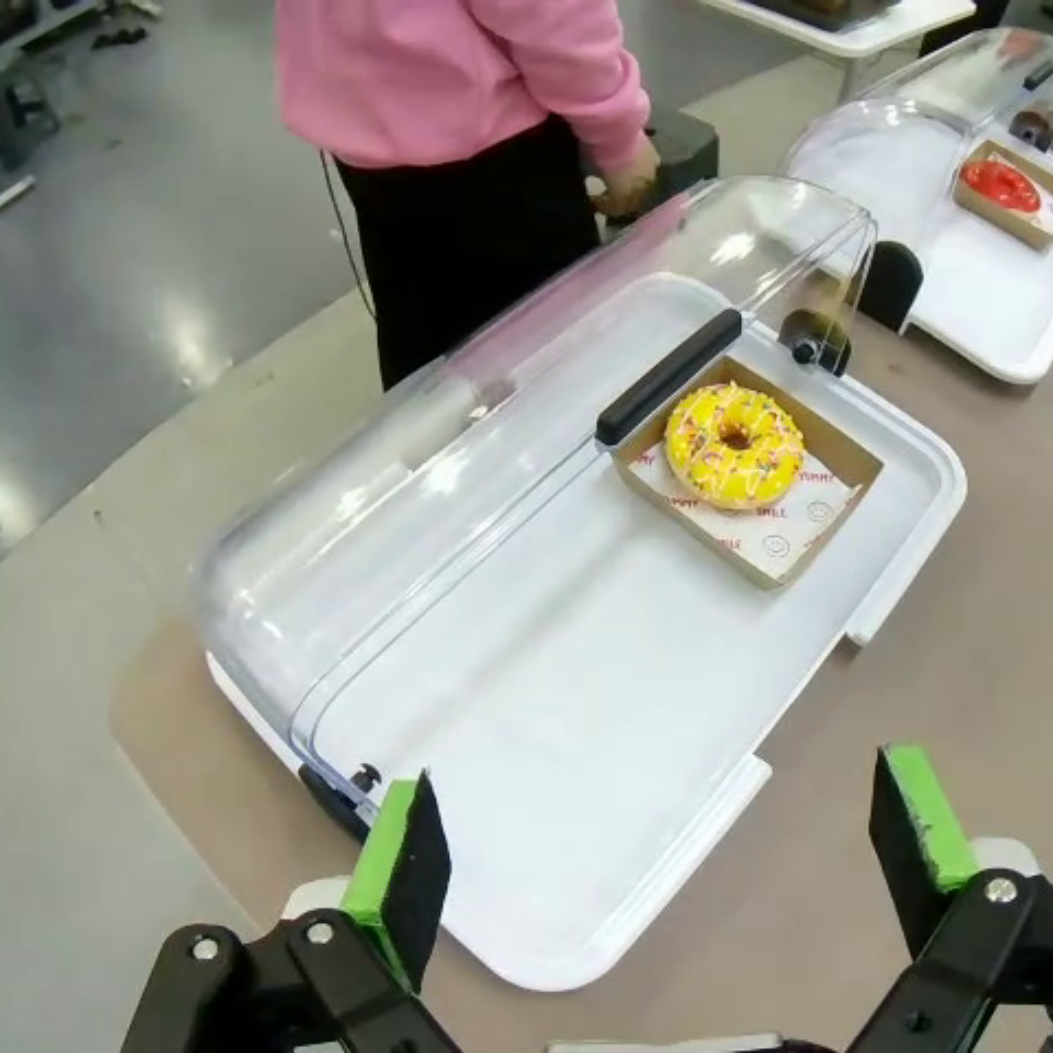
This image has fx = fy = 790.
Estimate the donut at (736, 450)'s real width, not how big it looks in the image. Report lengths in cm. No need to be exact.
9cm

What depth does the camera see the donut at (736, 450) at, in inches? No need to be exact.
20in

